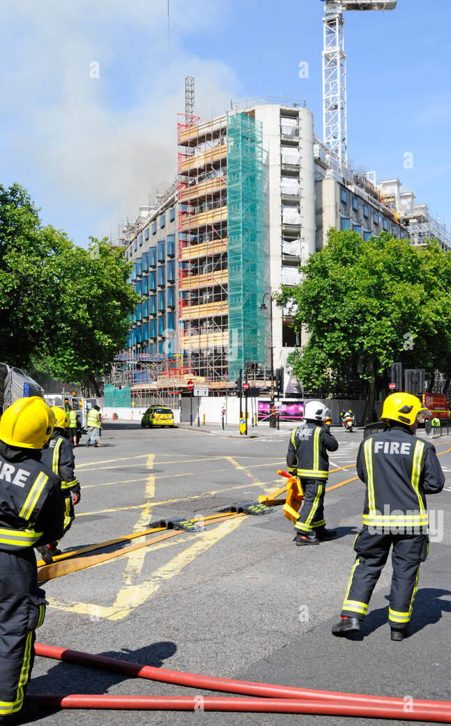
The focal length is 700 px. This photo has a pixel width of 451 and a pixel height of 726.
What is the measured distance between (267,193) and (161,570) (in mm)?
53843

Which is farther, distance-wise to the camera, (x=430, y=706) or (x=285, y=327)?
(x=285, y=327)

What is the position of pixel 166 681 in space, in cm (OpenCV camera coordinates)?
(-34, 185, 399)

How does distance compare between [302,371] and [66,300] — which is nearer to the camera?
[66,300]

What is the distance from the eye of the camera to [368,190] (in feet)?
266

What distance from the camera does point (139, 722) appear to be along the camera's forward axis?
3.53 m

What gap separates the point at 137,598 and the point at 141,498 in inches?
238

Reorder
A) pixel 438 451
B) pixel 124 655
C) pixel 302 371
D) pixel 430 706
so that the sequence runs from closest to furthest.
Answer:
pixel 430 706 → pixel 124 655 → pixel 438 451 → pixel 302 371

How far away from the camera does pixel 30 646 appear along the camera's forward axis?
357cm

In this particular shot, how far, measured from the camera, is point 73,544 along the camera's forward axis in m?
8.09

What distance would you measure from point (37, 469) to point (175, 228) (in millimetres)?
64590

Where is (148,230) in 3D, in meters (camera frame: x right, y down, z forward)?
(-8.67, -14.78, 77.81)

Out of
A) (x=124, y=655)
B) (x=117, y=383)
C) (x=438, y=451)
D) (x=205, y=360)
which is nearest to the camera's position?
(x=124, y=655)

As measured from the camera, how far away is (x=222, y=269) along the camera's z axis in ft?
190

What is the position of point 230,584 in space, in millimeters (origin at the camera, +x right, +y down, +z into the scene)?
(44, 2029, 6328)

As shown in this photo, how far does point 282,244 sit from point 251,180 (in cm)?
599

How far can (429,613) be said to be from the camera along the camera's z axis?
554 cm

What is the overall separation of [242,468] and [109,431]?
78.6 ft

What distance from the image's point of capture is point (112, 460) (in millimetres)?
19571

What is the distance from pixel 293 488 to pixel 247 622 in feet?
11.6

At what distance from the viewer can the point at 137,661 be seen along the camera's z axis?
14.5ft

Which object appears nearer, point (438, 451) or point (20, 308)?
point (438, 451)

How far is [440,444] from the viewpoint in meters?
28.8
